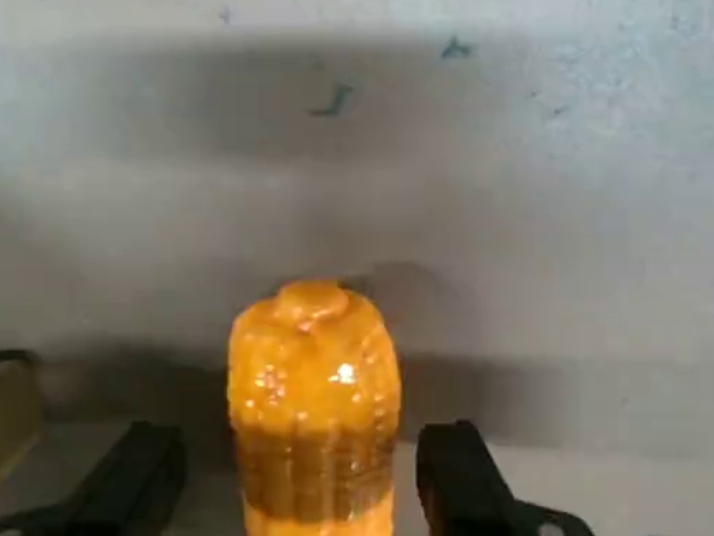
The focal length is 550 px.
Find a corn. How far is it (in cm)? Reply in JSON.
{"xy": [313, 427], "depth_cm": 12.9}
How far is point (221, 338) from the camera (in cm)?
17.6
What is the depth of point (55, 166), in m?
0.17
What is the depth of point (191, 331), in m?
0.18
